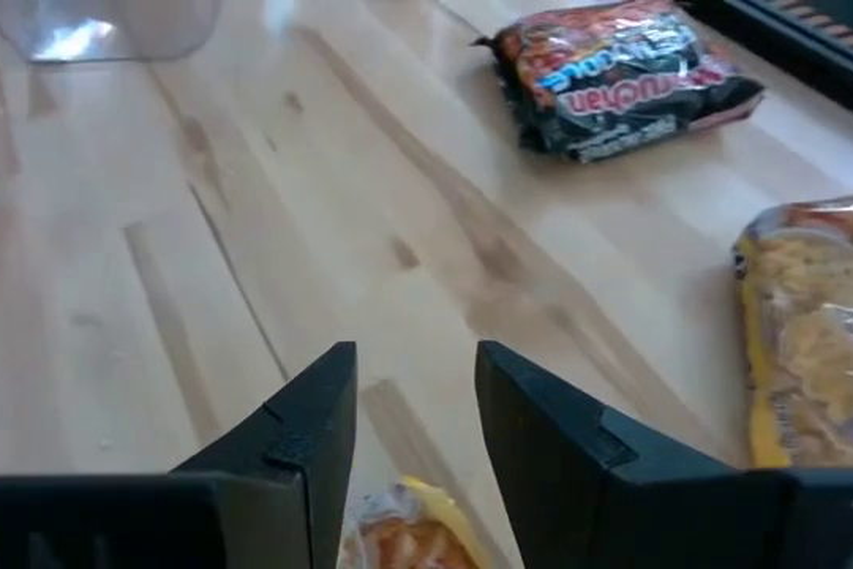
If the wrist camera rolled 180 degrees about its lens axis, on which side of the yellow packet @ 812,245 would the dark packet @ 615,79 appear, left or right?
right
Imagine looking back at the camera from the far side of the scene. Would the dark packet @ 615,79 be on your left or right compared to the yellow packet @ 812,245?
right
